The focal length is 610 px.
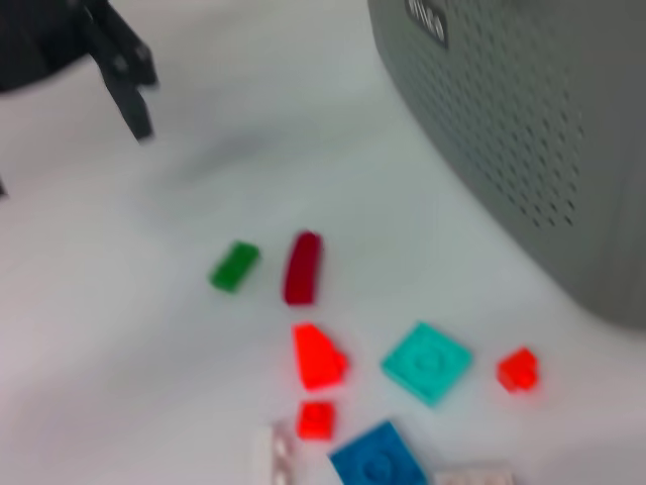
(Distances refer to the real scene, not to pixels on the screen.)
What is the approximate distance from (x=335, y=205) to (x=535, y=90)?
16.6 centimetres

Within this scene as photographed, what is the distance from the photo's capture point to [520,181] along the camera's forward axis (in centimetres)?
29.2

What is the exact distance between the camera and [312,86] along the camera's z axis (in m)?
0.483

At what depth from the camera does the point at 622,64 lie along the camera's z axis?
19.3cm

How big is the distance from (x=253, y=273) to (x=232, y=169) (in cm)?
10.3

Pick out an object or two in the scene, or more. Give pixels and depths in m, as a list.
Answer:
- bin wall [545,120]: 0.250 m
- dark red block [302,267]: 0.344 m
- green block [234,267]: 0.360 m

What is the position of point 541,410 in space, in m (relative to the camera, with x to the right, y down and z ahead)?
(0.094, 0.074, 0.274)

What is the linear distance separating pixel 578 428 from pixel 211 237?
23.9 centimetres

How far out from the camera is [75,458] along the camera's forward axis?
0.308 metres

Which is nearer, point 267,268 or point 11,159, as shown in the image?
point 267,268

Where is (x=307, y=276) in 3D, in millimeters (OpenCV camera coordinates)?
(-12, 17, 339)

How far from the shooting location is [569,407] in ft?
0.894

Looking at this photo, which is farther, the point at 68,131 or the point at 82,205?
the point at 68,131

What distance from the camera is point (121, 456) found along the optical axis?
0.303m

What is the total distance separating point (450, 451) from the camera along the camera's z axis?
27.1 centimetres

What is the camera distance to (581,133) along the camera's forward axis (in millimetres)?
232

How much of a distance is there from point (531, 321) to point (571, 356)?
0.025 metres

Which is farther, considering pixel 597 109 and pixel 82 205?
pixel 82 205
